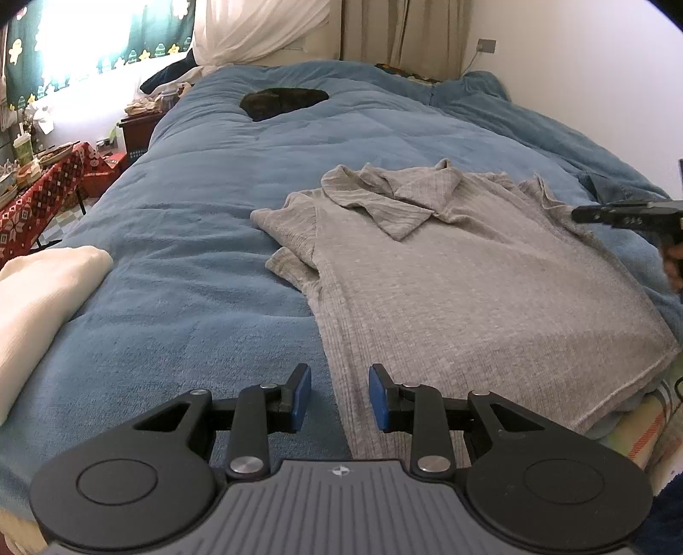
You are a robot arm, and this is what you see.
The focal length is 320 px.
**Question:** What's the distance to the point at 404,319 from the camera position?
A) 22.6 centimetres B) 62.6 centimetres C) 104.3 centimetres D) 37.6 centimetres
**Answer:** A)

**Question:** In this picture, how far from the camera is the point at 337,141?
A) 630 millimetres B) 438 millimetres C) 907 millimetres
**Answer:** A)

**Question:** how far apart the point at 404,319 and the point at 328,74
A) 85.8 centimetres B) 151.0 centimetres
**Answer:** B)

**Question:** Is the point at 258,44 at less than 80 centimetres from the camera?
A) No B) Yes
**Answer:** A)

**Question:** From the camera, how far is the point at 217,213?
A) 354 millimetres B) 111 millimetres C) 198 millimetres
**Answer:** A)

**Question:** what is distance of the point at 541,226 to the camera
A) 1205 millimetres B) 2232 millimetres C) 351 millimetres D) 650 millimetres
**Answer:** C)

